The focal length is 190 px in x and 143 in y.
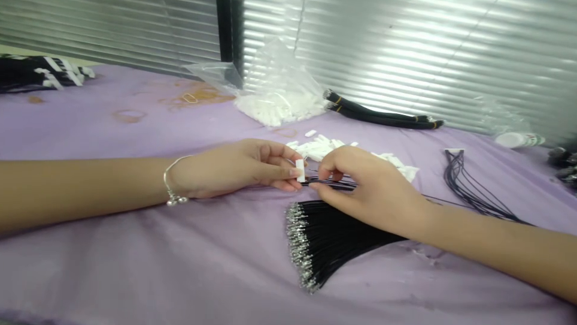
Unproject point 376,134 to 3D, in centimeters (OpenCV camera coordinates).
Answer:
(19.9, -8.4, 42.3)

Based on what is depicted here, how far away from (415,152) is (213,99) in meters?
0.457

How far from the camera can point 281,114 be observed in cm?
39.0

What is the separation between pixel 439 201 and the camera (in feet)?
0.786

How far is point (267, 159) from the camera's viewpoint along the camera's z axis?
0.706ft

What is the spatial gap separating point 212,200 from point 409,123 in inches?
21.05

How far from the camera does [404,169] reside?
282 mm

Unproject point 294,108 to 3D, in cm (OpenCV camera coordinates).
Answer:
(1.5, -15.8, 42.6)

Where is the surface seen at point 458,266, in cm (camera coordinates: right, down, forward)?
(15.2, 12.4, 15.7)

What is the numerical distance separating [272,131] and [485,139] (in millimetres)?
555

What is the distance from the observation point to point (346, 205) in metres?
0.168

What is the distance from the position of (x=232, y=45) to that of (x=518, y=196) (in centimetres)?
69.9

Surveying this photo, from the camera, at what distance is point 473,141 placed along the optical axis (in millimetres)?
455

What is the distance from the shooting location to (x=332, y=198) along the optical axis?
0.177 m

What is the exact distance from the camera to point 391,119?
492mm

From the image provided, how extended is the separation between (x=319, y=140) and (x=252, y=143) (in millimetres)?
172

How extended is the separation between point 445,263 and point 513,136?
20.96 inches

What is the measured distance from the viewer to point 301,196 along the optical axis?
0.683ft
